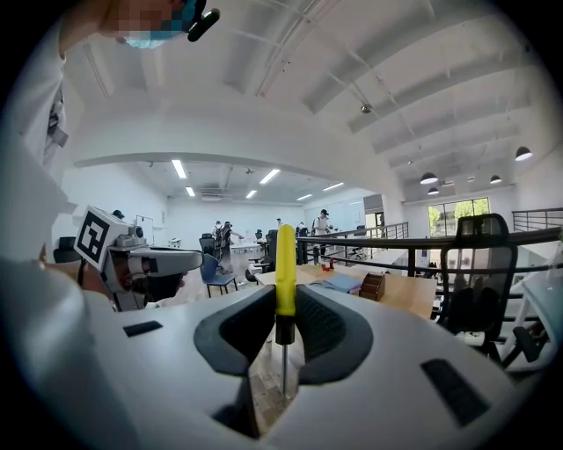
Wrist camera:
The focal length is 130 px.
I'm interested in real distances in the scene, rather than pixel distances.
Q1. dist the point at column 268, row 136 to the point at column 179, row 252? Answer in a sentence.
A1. It comes to 2.3 m.

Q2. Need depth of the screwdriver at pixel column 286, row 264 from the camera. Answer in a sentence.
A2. It's roughly 0.1 m from the lens.

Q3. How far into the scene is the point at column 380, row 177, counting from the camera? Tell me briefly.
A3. 4.0 m or so.

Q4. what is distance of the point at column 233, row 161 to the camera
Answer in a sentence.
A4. Its depth is about 1.7 m.

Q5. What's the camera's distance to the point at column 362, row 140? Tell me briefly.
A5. 3.5 m, roughly.

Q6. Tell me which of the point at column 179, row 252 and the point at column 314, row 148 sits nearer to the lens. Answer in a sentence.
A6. The point at column 179, row 252 is closer.

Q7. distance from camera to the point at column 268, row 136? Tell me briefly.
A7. Somewhere near 1.9 m.

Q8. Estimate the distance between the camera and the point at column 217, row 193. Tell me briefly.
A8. Roughly 5.5 m.

